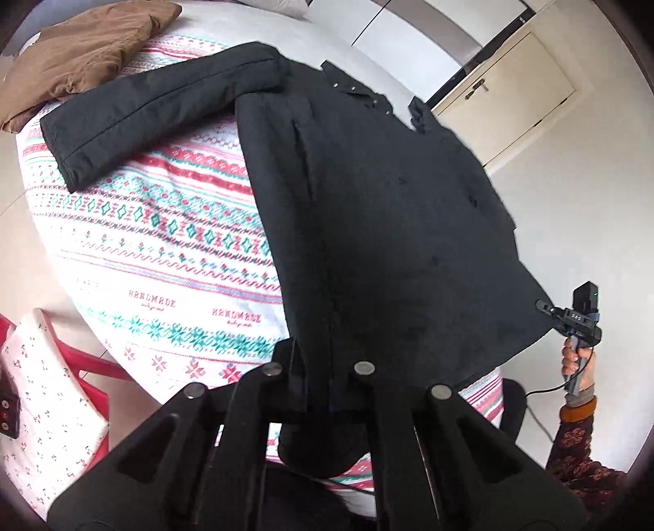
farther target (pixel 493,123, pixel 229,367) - Pixel 493,123
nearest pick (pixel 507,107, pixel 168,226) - Pixel 168,226
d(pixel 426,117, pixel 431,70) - 155.4 cm
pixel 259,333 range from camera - 18.5 cm
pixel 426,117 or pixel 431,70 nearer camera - Pixel 426,117
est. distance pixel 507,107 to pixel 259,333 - 312.1 cm
